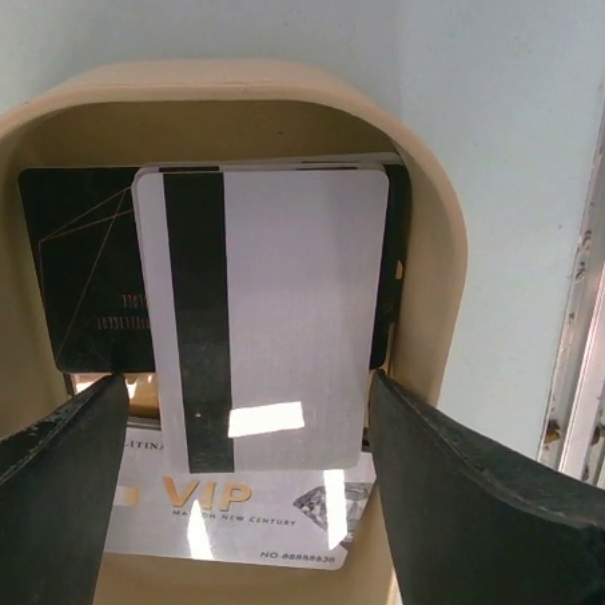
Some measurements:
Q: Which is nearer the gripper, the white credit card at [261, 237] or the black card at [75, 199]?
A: It's the white credit card.
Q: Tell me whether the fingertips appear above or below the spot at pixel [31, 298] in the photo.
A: The fingertips appear below the spot at pixel [31, 298] in the photo.
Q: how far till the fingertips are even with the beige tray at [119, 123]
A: About 36 mm.
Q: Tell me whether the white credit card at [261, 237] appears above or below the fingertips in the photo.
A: In the photo, the white credit card at [261, 237] is above the fingertips.
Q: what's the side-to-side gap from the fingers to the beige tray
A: Around 28 mm left.
